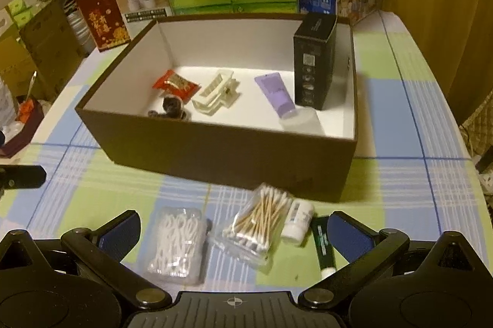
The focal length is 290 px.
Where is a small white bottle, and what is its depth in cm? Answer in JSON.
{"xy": [297, 217], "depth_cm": 29.5}
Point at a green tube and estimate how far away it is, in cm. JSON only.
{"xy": [321, 245], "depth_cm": 28.3}
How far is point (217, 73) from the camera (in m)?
0.467
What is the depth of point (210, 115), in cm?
44.7
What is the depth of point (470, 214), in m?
0.268
